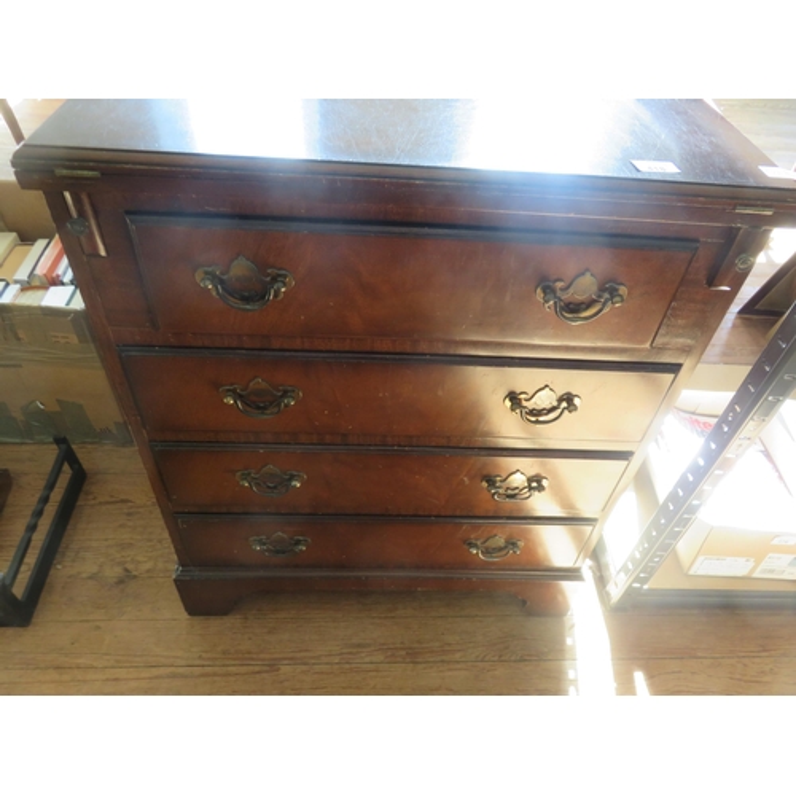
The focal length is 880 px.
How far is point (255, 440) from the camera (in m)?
1.132
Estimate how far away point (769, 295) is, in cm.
148.7
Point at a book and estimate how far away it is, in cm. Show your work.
Position in the image: (48, 265)
Edges: (39, 284), (59, 238)
Span in pixels = √((59 − 39)² + (284 − 238)²) = 50 px
True span ≈ 8.6 cm
Distance = focal length × true span ÷ span in pixels = 880 × 8.6 ÷ 50 = 151.4 cm
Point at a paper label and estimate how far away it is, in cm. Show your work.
Position in the image: (721, 565)
Edges: (691, 567), (753, 565)
Span in pixels = √((753 − 691)² + (567 − 565)²) = 62 px
True span ≈ 10.2 cm
Distance = focal length × true span ÷ span in pixels = 880 × 10.2 ÷ 62 = 144.8 cm
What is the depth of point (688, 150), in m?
0.914
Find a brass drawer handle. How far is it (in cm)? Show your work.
Position in the image: (244, 284)
Edges: (196, 280), (290, 287)
Span in pixels = √((290 − 196)² + (287 − 280)²) = 94 px
True span ≈ 9.9 cm
Distance = focal length × true span ÷ span in pixels = 880 × 9.9 ÷ 94 = 92.7 cm
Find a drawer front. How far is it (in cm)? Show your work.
Position in the image: (403, 284)
Edges: (145, 274), (675, 288)
Span in pixels = √((675 − 145)² + (288 − 274)²) = 530 px
True span ≈ 56.3 cm
Distance = focal length × true span ÷ span in pixels = 880 × 56.3 ÷ 530 = 93.5 cm
